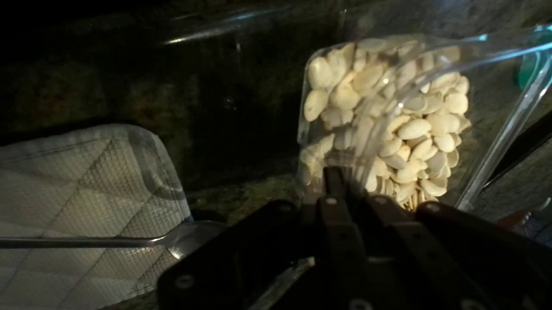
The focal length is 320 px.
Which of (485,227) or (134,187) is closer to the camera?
(485,227)

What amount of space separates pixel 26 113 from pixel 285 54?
6.75 inches

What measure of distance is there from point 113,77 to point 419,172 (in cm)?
20.3

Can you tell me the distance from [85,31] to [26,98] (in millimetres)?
56

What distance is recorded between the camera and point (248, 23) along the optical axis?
0.687 ft

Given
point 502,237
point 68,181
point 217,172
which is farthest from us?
point 217,172

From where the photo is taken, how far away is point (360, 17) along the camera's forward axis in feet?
0.770

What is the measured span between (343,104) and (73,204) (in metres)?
0.208

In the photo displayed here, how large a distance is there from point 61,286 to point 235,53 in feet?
0.856

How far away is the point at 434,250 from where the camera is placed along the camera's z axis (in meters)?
0.090

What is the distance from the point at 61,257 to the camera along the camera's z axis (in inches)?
10.36

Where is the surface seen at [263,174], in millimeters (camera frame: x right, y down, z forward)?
(-14, 17, 303)

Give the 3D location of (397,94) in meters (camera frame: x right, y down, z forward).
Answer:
(0.063, -0.033, 0.168)

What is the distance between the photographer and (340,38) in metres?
0.239

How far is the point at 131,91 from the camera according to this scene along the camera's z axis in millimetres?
210

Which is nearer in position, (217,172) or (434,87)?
(434,87)

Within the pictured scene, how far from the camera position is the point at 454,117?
187 millimetres

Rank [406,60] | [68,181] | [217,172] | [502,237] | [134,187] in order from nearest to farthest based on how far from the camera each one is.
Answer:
[502,237] → [406,60] → [68,181] → [134,187] → [217,172]

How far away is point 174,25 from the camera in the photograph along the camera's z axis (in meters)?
0.196

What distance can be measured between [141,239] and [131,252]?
0.78 inches

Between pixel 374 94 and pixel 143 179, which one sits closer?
pixel 374 94

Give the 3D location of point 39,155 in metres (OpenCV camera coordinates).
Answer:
(-0.153, 0.000, 0.203)

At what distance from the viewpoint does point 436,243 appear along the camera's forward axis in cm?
9.4
